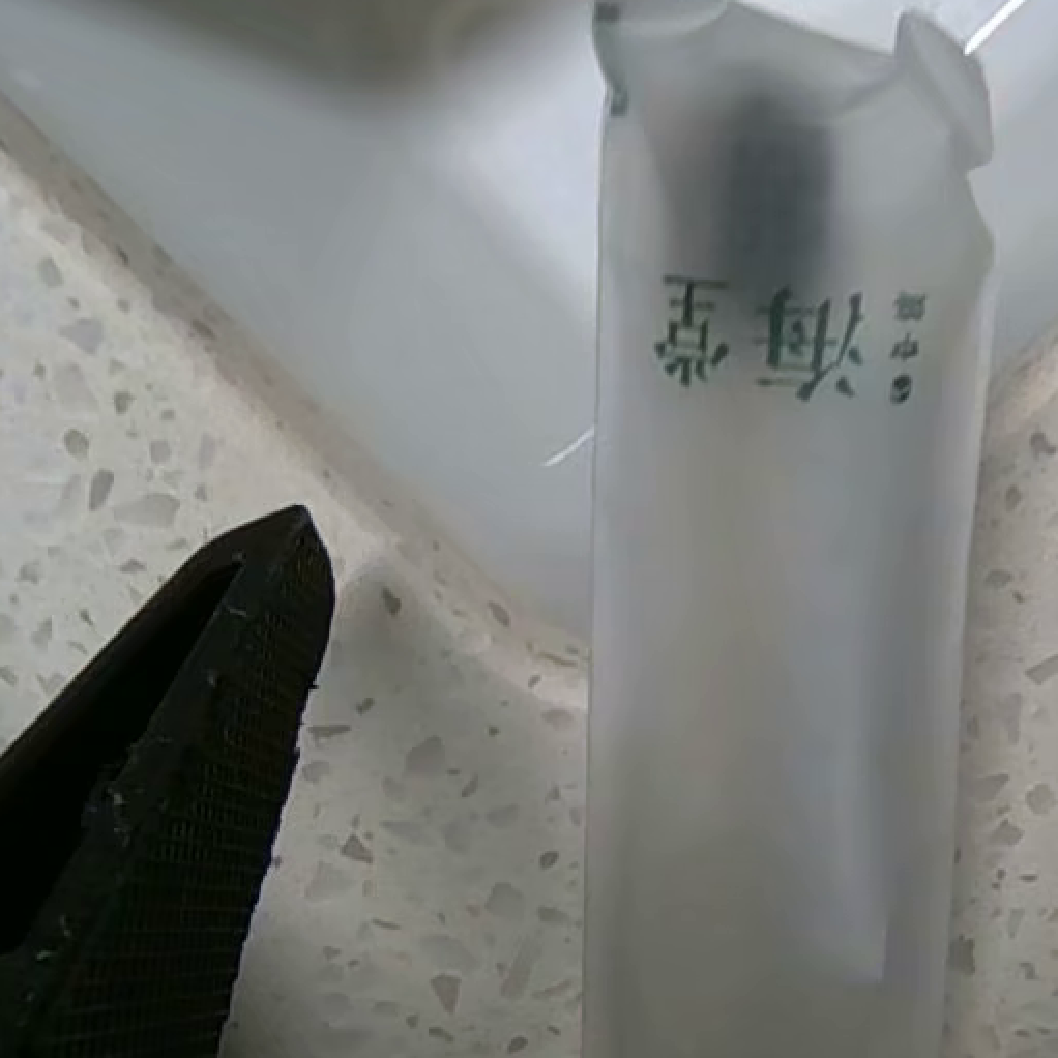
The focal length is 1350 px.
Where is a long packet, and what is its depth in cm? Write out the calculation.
Position in the image: (785, 698)
Edges: (590, 651), (959, 656)
Size in the image = √((959 − 590)² + (656 − 651)²) = 369 px
Physical size ≈ 3.6 cm
Depth = focal length × physical size ÷ size in the image = 1350 × 3.6 ÷ 369 = 13.2 cm
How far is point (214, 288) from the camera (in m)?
0.142
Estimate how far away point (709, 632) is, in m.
0.125
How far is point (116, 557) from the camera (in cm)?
13.8
